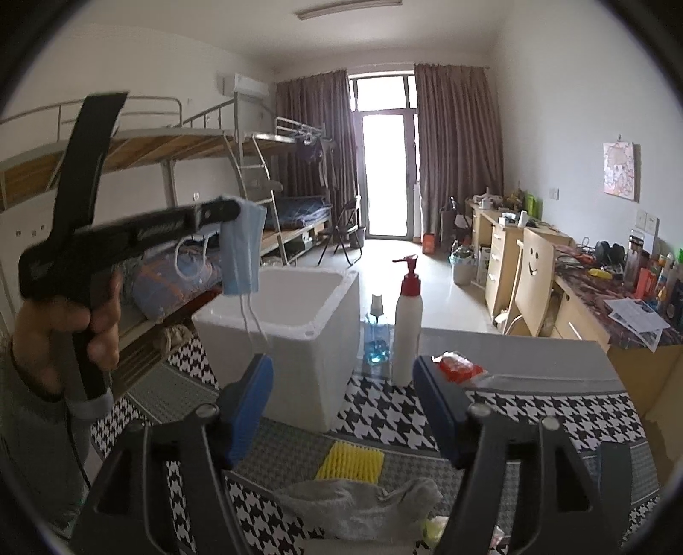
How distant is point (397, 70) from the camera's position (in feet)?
8.64

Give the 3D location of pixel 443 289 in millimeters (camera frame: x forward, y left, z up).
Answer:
(2327, -943, 14)

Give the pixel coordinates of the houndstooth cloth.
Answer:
(596, 420)

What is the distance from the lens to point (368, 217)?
3852 millimetres

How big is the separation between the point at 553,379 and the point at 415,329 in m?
0.28

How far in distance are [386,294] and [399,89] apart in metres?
3.02

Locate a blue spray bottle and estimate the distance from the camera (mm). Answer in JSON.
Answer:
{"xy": [377, 337], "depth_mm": 408}

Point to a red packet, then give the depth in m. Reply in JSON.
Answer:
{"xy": [458, 366], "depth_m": 0.363}

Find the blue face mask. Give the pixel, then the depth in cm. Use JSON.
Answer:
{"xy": [241, 252], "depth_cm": 21.4}

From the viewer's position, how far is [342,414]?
332mm

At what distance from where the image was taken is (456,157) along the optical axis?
115.63 inches

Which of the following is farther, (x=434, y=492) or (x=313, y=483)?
(x=313, y=483)

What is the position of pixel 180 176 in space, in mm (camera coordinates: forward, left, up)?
(2150, 1678, 1194)

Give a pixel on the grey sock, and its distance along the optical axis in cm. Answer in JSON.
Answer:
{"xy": [358, 503], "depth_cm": 21.0}

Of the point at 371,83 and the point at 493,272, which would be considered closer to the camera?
the point at 493,272

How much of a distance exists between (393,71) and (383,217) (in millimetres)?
2284

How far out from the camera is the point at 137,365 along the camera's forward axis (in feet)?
4.25

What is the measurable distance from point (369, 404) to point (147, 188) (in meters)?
2.60

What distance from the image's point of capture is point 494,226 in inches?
67.09

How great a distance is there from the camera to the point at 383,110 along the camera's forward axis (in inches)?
121.52

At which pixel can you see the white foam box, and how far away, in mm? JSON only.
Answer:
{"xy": [299, 333], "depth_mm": 244}

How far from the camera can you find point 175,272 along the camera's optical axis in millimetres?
1205

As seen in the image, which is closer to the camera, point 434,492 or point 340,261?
point 434,492
